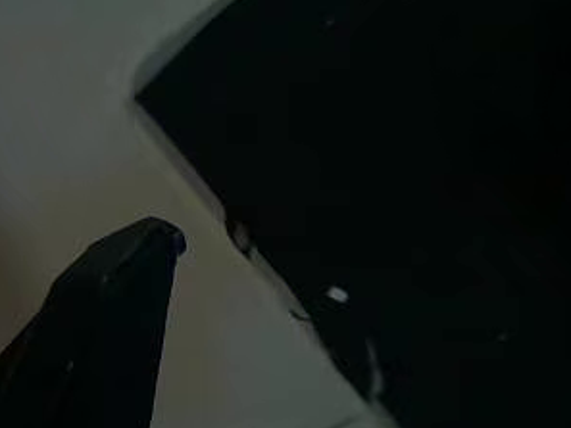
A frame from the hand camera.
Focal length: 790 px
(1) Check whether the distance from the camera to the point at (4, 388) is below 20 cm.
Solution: Yep.
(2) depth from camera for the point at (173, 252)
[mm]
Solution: 112
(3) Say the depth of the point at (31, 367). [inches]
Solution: 3
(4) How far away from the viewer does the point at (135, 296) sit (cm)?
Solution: 10
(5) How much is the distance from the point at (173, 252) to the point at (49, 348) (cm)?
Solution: 3
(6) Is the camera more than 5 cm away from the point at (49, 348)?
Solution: Yep.
